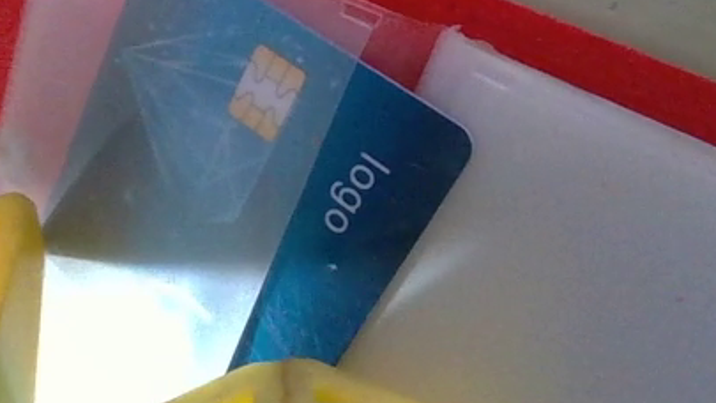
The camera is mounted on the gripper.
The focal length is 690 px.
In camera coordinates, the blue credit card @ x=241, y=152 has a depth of 9.8 cm.
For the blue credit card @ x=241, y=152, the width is 5.4 cm.
